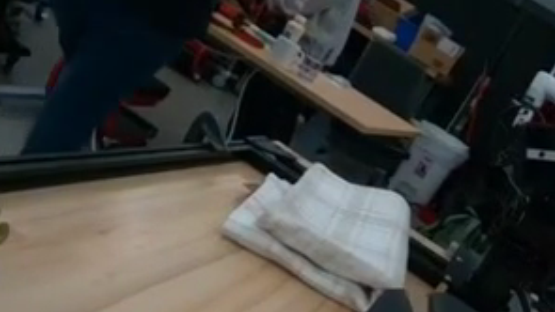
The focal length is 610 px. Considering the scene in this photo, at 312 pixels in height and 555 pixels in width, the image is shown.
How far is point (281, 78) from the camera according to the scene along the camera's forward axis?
2293mm

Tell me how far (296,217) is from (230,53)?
1829 millimetres

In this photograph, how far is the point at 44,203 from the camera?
0.504 meters

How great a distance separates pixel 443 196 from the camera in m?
4.721

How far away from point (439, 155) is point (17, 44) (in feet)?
9.488

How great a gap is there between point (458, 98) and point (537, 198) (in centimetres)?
418.2

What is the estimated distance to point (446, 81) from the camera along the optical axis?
459.0cm

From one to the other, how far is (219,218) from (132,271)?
0.568 feet

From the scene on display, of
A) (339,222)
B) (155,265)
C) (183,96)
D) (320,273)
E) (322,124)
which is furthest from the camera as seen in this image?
(183,96)

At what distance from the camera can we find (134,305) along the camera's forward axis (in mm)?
429

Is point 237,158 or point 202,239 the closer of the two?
point 202,239

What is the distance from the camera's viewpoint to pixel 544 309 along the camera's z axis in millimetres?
784

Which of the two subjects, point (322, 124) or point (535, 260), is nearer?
point (535, 260)

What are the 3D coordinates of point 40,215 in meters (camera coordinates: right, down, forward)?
(-0.177, 0.047, 0.486)

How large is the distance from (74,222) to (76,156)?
0.100 m

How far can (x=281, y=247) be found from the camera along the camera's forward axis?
0.597 metres

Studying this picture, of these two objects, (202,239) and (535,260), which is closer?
(202,239)

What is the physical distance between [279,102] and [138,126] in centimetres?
74.8

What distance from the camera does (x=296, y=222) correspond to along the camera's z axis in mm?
599

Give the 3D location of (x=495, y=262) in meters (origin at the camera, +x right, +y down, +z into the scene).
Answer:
(0.270, 0.131, 0.719)

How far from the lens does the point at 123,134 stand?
3.188 meters

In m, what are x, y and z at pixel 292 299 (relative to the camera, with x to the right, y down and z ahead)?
(0.014, 0.130, 0.542)

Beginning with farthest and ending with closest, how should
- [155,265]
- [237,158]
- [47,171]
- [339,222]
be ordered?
[237,158], [339,222], [47,171], [155,265]
